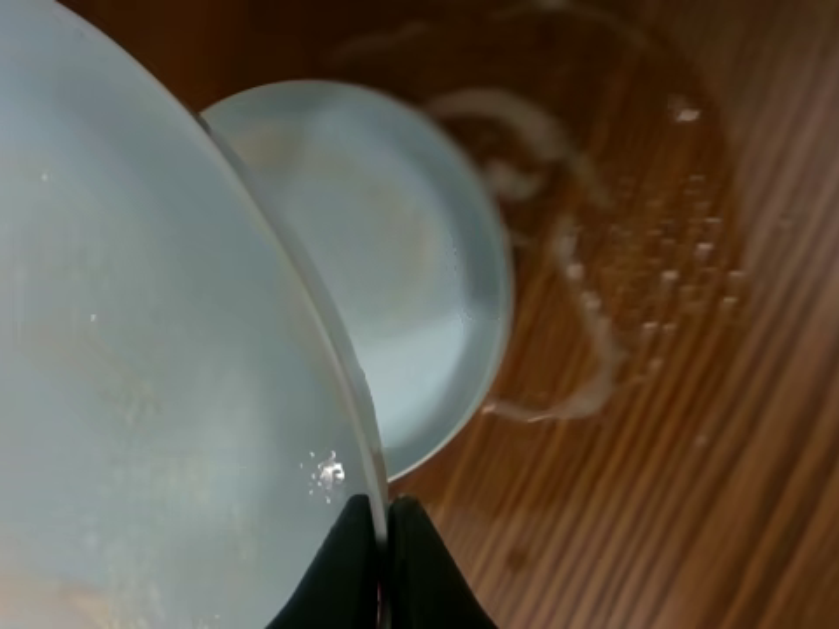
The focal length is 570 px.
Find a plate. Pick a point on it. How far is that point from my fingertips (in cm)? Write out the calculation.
Where the fingertips would meet: pixel (381, 520), depth: about 9.5 cm
Plate: pixel (362, 175), depth: about 25.4 cm
Forward = object depth - fingertip depth = 25.4 - 9.5 = 15.9 cm
Right of the fingertips: about -0.9 cm
Down from the fingertips: about -9.6 cm
Straight-line distance = sqrt(forward^2 + right^2 + down^2) = sqrt(15.9^2 + (-0.9)^2 + (-9.6)^2) = 18.6 cm
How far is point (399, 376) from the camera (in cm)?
25.7
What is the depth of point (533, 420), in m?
0.247
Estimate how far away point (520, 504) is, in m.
0.250
